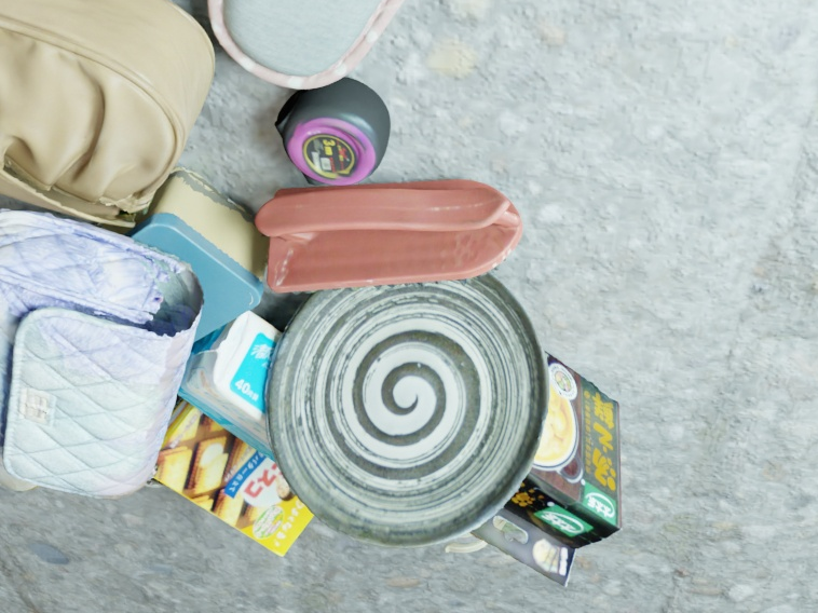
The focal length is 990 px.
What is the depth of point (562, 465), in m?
0.61
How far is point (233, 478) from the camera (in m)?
0.73
